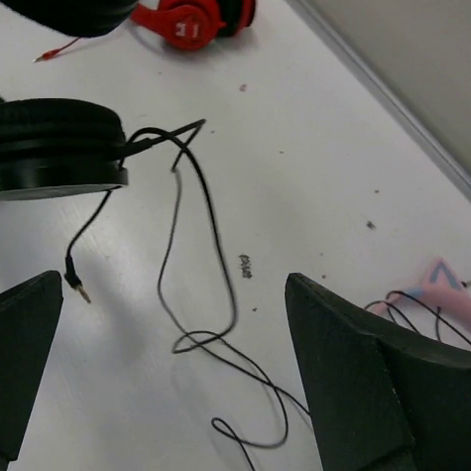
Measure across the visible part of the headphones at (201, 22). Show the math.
Physical size ≈ 16.6 cm
Opposite edges: (134, 22), (252, 22)
Size in the image = 252 - 134 = 118 px
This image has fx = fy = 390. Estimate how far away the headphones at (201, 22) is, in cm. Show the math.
Depth = focal length × physical size / size in the image = 390 × 16.6 / 118 = 54.9 cm
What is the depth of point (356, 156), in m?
0.51
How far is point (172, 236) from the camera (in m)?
0.44
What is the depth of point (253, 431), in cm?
36.4
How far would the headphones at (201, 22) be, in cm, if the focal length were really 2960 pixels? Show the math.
Depth = focal length × physical size / size in the image = 2960 × 16.6 / 118 = 416.4 cm
